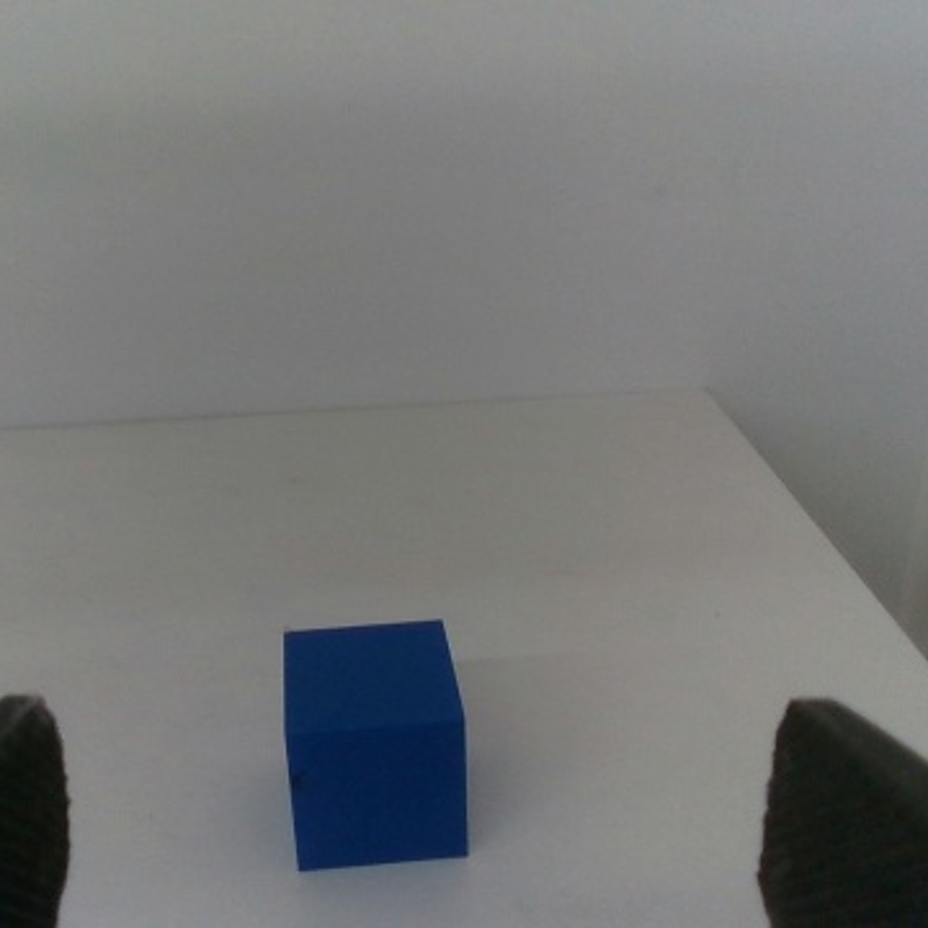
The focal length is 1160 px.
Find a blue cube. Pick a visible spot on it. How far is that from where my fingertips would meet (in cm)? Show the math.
Where the fingertips would meet: at (413, 784), depth ~ 11.9 cm
Blue cube: at (372, 697), depth ~ 32.6 cm
Ahead = object depth - fingertip depth = 32.6 - 11.9 = 20.7 cm
Right of the fingertips ~ 0.1 cm
Down from the fingertips ~ 3.1 cm
Distance = sqrt(ahead**2 + right**2 + down**2) = sqrt(20.7**2 + 0.1**2 + 3.1**2) = 20.9 cm
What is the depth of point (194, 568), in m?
0.505
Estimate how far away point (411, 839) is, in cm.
33.1
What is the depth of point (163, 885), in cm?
33.2
